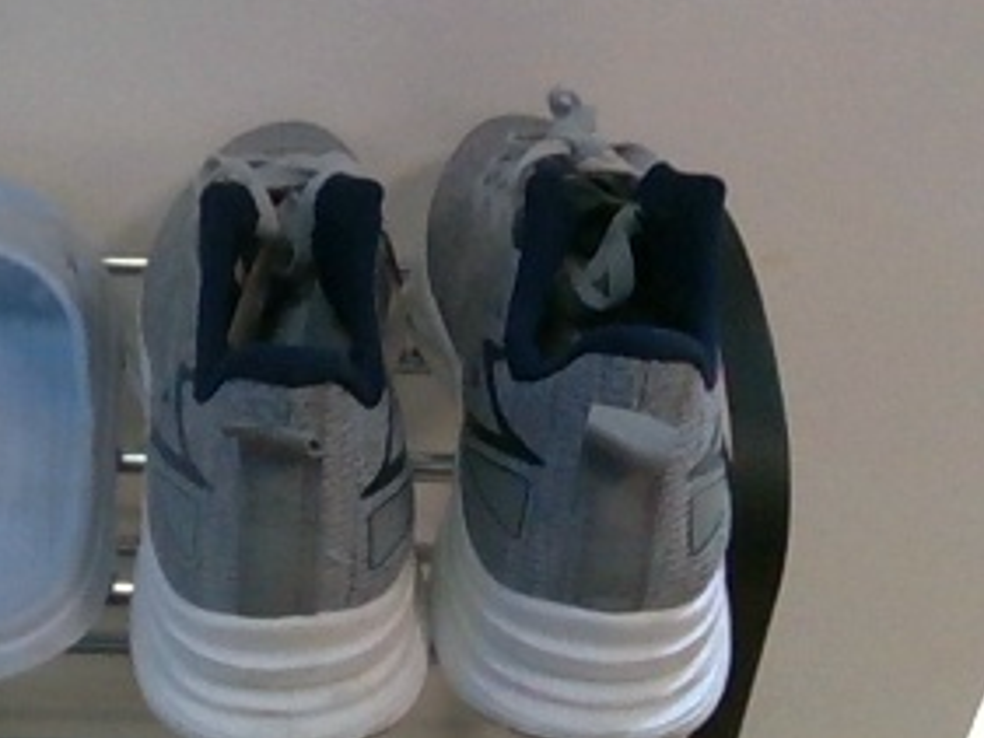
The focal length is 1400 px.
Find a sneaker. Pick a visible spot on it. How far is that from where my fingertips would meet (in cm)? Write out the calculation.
Where the fingertips would meet: pixel (425, 574), depth ≈ 10.0 cm
Sneaker: pixel (271, 613), depth ≈ 37.7 cm
Ahead = object depth - fingertip depth = 37.7 - 10.0 = 27.7 cm
Right of the fingertips ≈ -2.0 cm
Down from the fingertips ≈ 7.3 cm
Straight-line distance = √(ahead² + right² + down²) = √(27.7² + (-2.0)² + 7.3²) = 28.7 cm
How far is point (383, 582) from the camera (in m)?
0.388
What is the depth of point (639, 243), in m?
0.385
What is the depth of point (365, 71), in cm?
54.9
